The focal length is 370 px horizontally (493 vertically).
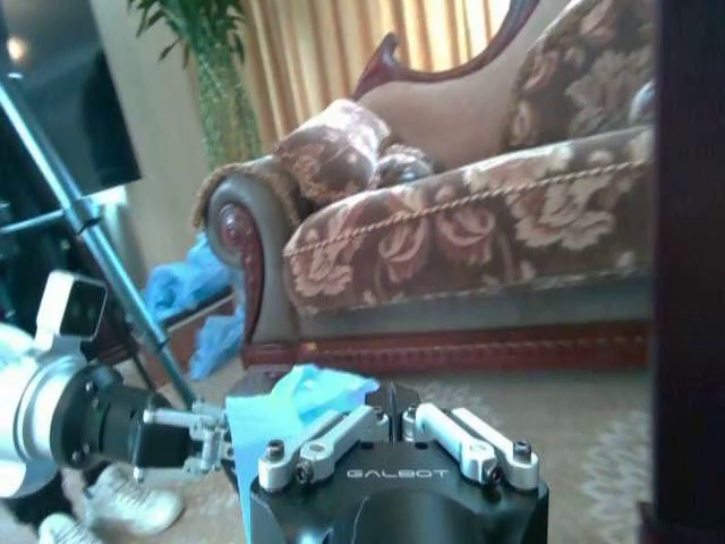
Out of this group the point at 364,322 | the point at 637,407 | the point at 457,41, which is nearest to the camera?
the point at 637,407

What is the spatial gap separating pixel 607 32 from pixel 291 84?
2057mm

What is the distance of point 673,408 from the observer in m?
0.52

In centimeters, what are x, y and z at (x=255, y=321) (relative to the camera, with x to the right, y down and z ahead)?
(-37.5, 10.9, 124.6)

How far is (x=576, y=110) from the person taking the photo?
1228mm

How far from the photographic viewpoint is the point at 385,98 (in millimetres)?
1783

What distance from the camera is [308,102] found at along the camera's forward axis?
269.3cm

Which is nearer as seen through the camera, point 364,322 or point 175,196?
point 364,322

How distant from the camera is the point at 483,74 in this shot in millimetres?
1638

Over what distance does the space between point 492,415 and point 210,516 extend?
749 mm

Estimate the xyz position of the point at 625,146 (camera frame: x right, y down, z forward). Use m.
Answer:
(0.537, -0.204, 0.756)

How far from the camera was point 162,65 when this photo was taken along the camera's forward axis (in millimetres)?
2611

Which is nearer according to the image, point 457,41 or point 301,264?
point 301,264

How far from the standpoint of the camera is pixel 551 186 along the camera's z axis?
78.5 centimetres

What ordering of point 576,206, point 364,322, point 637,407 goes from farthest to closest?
point 364,322 > point 637,407 > point 576,206

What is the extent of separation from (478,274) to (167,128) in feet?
8.35

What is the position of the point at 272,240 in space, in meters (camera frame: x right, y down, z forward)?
(-0.294, -0.088, 1.153)

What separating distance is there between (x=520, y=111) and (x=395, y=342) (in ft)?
2.60

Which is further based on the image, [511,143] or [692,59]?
[511,143]

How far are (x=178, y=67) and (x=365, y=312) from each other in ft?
8.15

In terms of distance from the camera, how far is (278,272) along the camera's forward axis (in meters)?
1.17

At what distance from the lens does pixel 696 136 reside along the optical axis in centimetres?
43.6

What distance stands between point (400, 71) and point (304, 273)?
110.5 cm
